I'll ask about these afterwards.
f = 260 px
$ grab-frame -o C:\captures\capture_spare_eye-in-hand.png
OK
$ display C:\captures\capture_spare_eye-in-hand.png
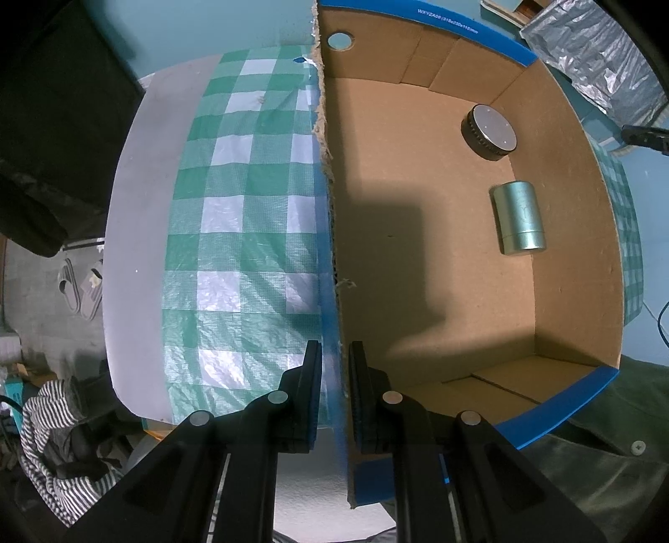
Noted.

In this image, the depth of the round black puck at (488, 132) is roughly 7 inches.
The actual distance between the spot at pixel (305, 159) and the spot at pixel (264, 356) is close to 6 inches.
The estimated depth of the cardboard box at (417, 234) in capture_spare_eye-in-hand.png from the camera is 8 inches.
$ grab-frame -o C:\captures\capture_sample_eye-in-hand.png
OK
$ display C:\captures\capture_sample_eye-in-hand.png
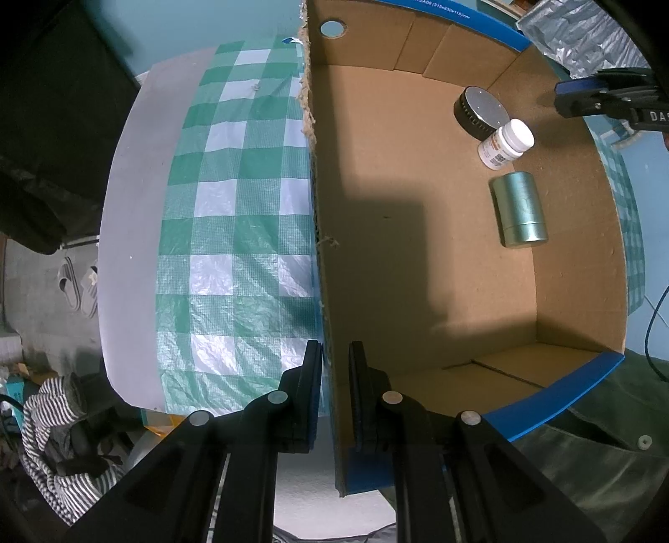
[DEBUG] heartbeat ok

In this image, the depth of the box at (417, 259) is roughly 7 inches.
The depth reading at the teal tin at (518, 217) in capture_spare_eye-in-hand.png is 7 inches.
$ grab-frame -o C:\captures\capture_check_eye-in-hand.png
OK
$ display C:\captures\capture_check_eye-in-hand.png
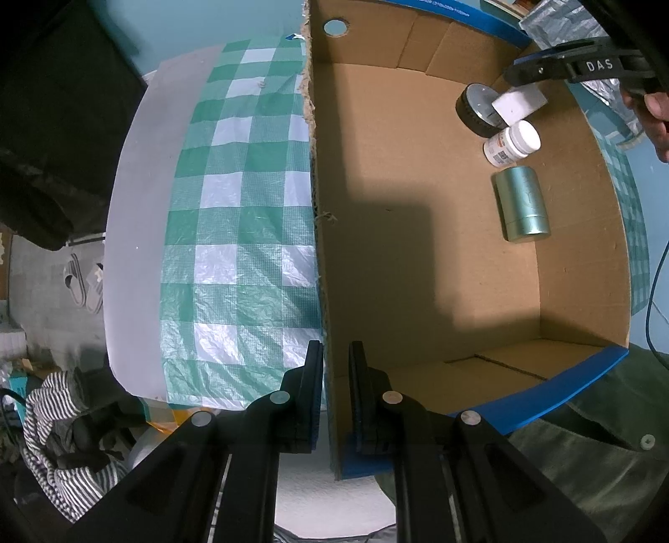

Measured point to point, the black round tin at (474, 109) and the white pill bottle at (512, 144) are 2 inches apart.
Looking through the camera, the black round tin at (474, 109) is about 7 inches away.
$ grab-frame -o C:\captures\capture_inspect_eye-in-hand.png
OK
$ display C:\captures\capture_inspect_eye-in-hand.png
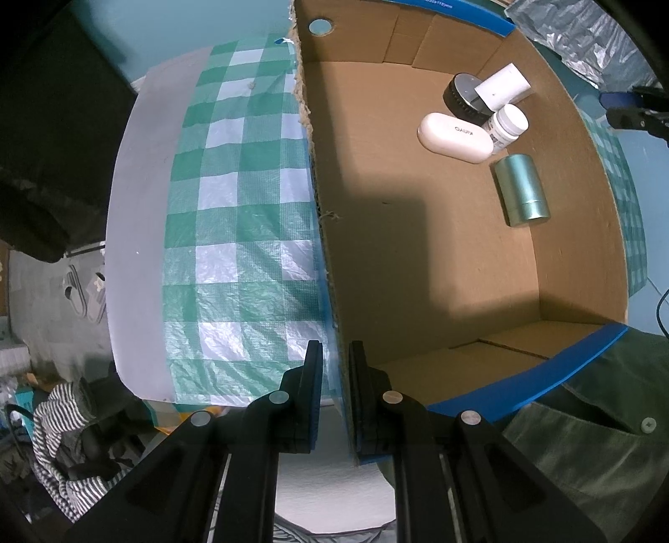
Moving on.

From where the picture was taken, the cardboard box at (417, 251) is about 8 inches away.
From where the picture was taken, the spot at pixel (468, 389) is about 4 inches away.
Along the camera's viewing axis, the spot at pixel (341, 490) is 17 inches out.
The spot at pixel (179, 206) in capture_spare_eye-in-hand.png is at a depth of 7 inches.
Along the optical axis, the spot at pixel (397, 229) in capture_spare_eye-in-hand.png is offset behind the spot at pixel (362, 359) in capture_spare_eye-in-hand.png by 4 inches.
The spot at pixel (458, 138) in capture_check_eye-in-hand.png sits 8 inches from the camera.
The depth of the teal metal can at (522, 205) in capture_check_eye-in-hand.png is 7 inches.
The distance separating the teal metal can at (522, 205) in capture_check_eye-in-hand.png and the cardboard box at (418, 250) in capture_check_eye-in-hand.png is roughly 4 inches.
